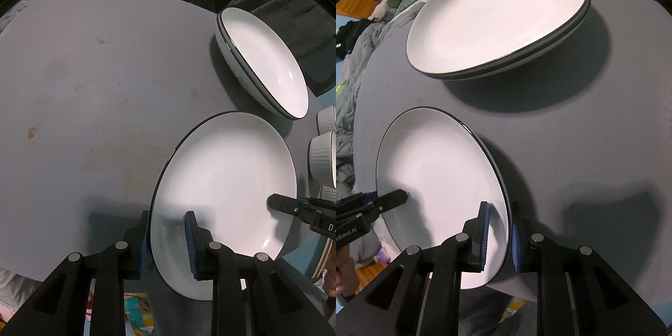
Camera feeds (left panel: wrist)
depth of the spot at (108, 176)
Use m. 0.107
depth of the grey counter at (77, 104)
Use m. 0.098
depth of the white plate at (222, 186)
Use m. 0.131
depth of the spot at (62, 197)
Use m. 0.096
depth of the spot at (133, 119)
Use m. 0.112
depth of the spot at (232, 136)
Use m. 0.125
